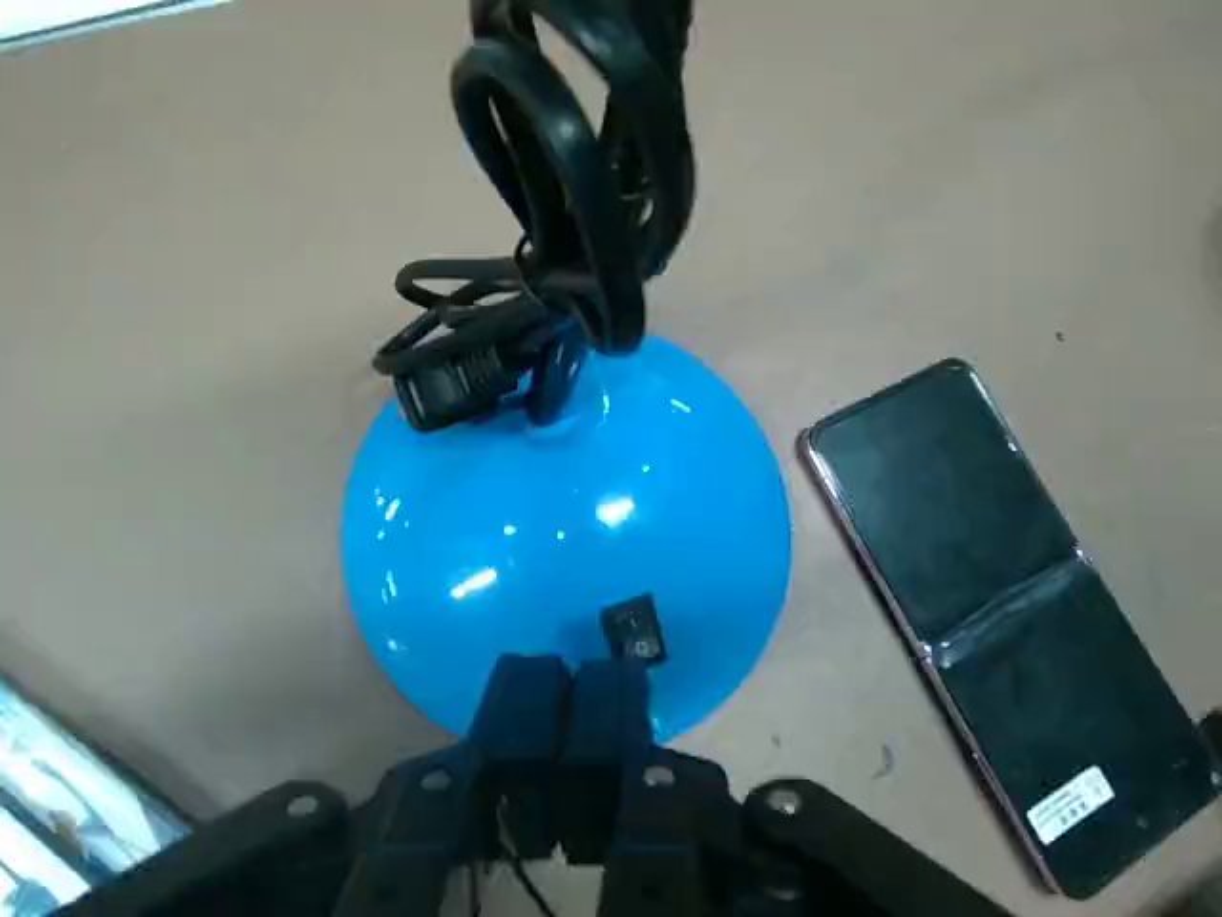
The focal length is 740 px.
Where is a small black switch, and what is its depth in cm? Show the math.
Pixel: (634, 627)
Edges: (624, 602), (645, 665)
Size in pixels = sqrt((645 - 624)^2 + (665 - 602)^2) = 66 px
Actual size ≈ 1.8 cm
Distance from the camera = focal length * actual size / size in pixels = 740 * 1.8 / 66 = 20.2 cm
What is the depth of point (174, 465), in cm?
22.1
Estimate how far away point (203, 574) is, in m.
0.215
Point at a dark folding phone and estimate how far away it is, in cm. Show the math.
Pixel: (1012, 633)
Edges: (866, 398), (1147, 850)
Size in pixels = sqrt((1147 - 866)^2 + (850 - 398)^2) = 532 px
Actual size ≈ 16.8 cm
Distance from the camera = focal length * actual size / size in pixels = 740 * 16.8 / 532 = 23.4 cm
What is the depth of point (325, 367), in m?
0.236
